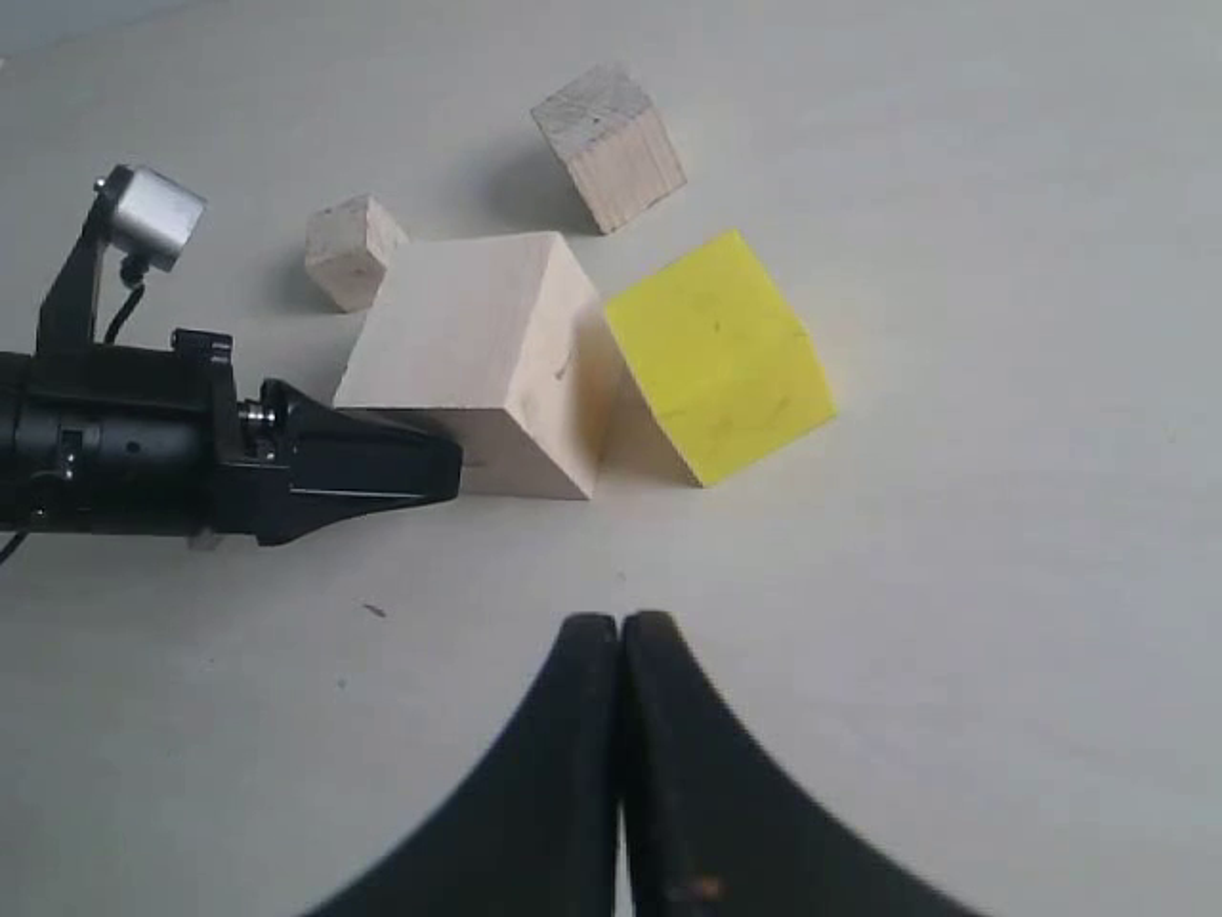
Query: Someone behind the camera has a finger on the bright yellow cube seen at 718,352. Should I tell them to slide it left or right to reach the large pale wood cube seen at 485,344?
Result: Left
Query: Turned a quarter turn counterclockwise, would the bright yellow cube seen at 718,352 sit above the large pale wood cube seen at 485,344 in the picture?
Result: Yes
